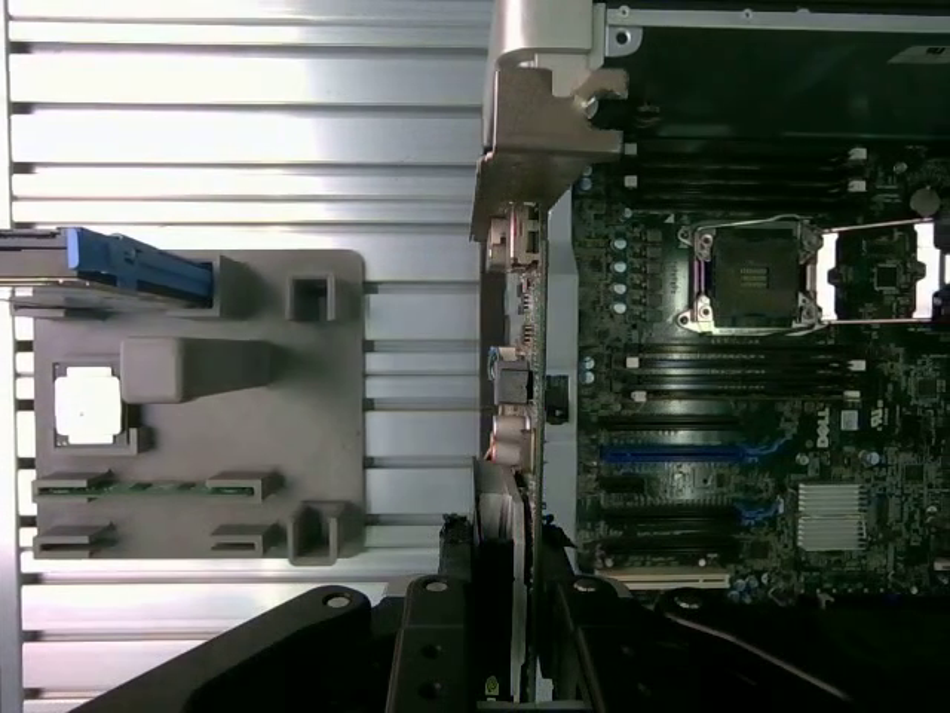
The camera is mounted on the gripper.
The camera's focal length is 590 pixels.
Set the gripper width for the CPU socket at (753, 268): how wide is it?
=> It's about 81 millimeters across.
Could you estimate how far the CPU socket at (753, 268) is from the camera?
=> That's 382 millimeters.
